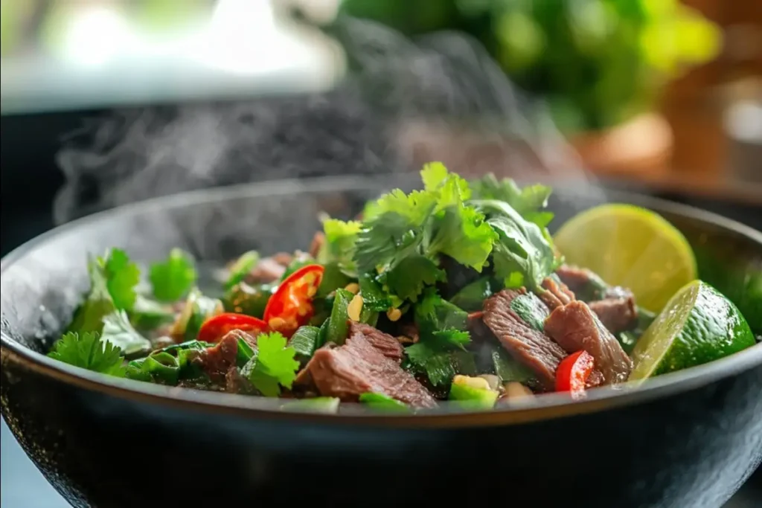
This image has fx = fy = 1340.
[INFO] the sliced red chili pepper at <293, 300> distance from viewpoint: 42.9 centimetres
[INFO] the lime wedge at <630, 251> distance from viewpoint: 48.9 centimetres
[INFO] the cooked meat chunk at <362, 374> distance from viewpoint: 36.9 centimetres
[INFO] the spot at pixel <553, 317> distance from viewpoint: 40.8 centimetres
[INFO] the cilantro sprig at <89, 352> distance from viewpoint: 39.7 centimetres
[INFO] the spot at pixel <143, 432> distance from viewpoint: 33.2 centimetres
